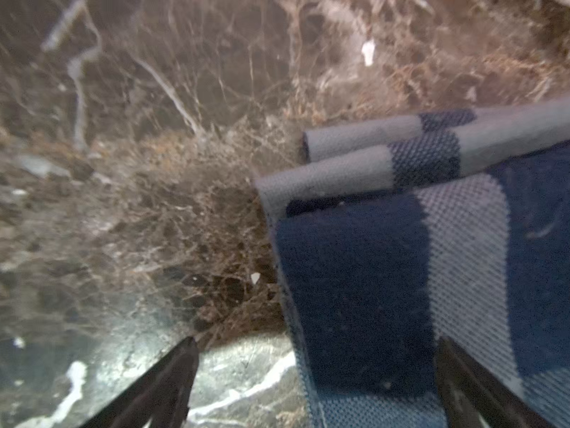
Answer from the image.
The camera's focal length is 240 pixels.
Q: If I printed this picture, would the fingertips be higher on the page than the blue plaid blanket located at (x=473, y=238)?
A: No.
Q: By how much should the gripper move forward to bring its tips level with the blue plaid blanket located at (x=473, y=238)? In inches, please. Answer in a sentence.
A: The approach-axis offset between the TCP and the blue plaid blanket located at (x=473, y=238) is 0.6in.
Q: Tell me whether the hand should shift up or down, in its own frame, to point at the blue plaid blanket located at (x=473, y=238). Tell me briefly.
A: You'd move up.
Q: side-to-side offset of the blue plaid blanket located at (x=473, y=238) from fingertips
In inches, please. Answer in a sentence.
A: I need to move sideways to line up with the blue plaid blanket located at (x=473, y=238), and the move is 2.3in to the right.
